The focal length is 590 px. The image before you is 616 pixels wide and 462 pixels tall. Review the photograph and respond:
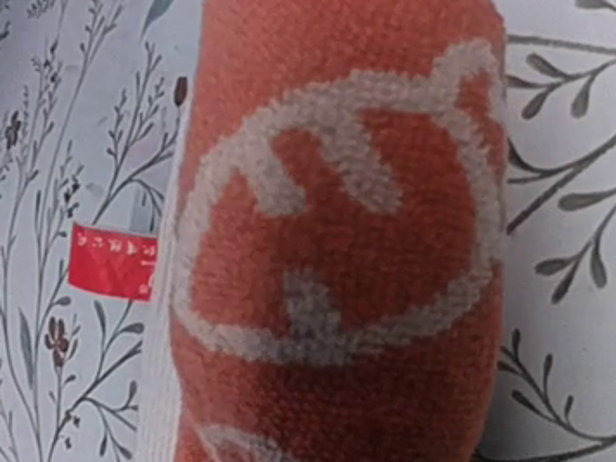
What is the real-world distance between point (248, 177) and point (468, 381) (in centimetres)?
3.8

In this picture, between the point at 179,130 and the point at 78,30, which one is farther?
the point at 78,30

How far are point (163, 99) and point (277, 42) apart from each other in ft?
0.324

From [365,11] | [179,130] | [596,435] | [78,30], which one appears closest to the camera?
[365,11]

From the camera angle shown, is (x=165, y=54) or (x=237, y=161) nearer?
(x=237, y=161)

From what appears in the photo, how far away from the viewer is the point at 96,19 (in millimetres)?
186

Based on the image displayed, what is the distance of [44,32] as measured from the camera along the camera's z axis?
20.8 cm

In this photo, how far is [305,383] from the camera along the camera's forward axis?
71 millimetres

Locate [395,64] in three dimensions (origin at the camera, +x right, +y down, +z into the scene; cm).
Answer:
(1.0, -2.0, 6.8)

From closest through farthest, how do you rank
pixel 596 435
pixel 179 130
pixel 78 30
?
pixel 596 435
pixel 179 130
pixel 78 30

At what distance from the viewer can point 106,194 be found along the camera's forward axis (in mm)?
171

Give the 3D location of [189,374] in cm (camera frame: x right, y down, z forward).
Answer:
(-1.7, 2.1, 8.2)

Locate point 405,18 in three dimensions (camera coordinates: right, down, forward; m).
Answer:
(0.012, -0.026, 0.068)

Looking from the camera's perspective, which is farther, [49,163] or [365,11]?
[49,163]

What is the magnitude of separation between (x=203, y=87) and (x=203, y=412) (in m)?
0.046

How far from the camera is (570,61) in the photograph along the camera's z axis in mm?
99

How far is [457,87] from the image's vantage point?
70 millimetres

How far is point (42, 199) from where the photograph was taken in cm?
19.3

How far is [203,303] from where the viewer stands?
77 millimetres

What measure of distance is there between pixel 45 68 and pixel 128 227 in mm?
86

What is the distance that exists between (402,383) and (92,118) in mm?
147

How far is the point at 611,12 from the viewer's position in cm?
9.4
